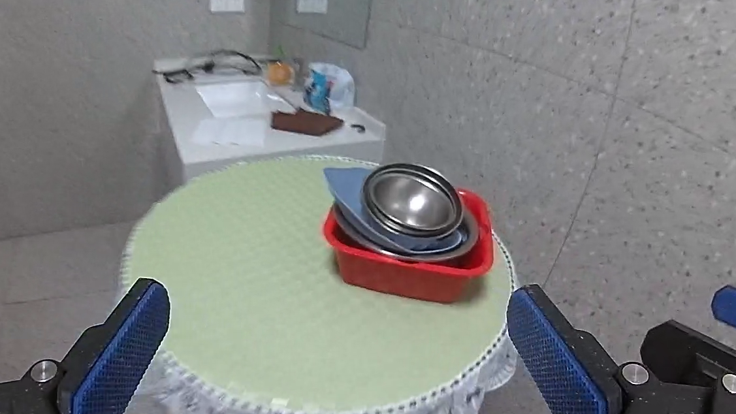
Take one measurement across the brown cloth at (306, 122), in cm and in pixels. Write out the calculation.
True size ≈ 21.8 cm
Endpoints: (271, 116), (338, 128)
Apparent size = √((338 - 271)² + (128 - 116)²) = 68 px
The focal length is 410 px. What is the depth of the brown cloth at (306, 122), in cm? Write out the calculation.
Distance = focal length × true size / apparent size = 410 × 21.8 / 68 = 131.4 cm
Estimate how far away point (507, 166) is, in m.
0.809
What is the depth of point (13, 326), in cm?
123.3
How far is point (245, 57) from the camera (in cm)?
186.3
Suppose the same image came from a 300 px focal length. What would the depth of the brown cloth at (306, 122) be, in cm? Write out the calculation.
Distance = focal length × true size / apparent size = 300 × 21.8 / 68 = 96.2 cm
